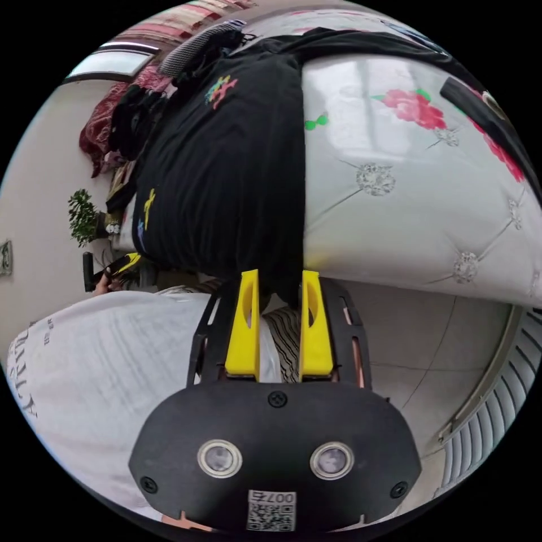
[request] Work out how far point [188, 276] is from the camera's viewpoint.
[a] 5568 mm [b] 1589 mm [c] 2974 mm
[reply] [b]
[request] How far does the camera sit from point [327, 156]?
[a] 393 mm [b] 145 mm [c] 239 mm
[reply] [b]
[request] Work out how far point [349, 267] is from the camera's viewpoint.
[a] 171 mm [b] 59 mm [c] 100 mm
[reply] [a]
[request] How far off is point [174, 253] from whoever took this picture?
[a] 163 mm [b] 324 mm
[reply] [b]
